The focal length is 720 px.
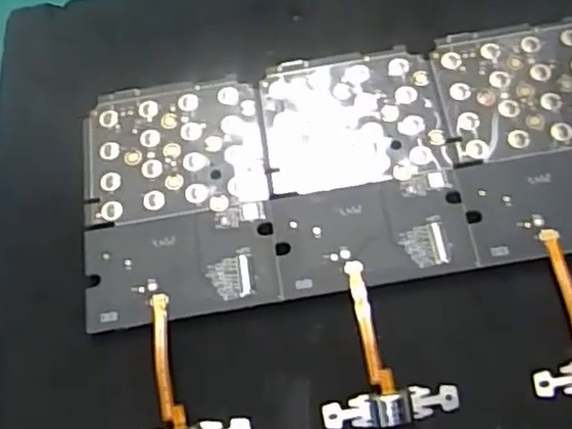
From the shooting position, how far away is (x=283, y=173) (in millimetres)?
219

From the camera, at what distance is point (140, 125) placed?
231 millimetres

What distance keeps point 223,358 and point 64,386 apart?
1.76 inches

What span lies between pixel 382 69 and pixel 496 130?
42mm

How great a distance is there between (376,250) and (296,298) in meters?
0.027

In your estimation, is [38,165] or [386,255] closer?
[386,255]

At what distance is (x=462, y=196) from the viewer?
20.9cm

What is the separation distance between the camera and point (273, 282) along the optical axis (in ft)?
0.671

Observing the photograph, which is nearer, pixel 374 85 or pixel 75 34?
pixel 374 85

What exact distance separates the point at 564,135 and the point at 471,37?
45 mm

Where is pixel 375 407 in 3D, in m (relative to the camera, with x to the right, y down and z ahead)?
(0.023, 0.051, 0.188)

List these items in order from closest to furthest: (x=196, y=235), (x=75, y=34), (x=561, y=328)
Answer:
(x=561, y=328) < (x=196, y=235) < (x=75, y=34)

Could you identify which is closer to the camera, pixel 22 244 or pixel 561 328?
pixel 561 328

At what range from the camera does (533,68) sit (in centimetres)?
22.4

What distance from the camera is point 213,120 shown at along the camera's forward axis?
0.230m

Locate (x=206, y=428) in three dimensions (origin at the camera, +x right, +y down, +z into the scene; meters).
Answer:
(-0.021, 0.057, 0.191)

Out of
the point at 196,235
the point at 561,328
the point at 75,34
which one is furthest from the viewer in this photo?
the point at 75,34

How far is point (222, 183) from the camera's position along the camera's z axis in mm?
220

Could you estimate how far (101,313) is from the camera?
0.207 m

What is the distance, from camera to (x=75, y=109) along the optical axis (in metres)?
0.239

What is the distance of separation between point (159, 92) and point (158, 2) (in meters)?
0.044

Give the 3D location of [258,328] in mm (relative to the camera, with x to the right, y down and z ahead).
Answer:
(-8, 32, 201)
